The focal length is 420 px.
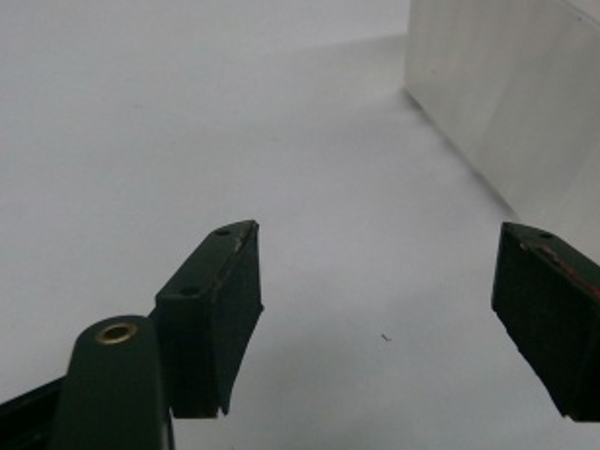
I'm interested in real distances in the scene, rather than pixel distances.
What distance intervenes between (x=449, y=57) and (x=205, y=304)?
17.9 cm

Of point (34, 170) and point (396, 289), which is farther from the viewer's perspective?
point (34, 170)

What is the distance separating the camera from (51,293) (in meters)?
0.17

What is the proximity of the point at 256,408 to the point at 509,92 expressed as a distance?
15.6cm

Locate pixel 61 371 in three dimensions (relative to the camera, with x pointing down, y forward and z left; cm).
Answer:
(5.1, 15.3, 8.3)

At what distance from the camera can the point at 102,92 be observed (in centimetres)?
24.9

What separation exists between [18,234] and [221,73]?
140 mm

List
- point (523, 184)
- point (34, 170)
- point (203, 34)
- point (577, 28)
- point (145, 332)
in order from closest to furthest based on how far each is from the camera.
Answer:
point (145, 332), point (577, 28), point (523, 184), point (34, 170), point (203, 34)

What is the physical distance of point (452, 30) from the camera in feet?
0.61

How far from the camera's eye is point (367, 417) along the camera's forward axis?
141mm

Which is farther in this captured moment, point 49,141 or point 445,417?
point 49,141

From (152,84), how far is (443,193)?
0.579 ft

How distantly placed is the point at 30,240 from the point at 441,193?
0.605 feet

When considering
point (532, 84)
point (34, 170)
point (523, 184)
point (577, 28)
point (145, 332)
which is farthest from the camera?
point (34, 170)

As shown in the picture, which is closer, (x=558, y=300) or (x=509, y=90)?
(x=558, y=300)

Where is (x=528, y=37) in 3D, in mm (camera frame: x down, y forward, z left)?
(-69, 147, -84)

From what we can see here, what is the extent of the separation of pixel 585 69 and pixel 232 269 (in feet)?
0.43

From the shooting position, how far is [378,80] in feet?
0.84

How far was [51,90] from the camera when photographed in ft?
0.82

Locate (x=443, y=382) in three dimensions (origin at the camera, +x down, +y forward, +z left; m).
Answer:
(0.057, 0.148, -0.052)

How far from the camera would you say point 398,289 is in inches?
6.72

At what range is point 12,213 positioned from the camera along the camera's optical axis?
7.71 inches

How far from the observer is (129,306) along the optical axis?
0.17 m
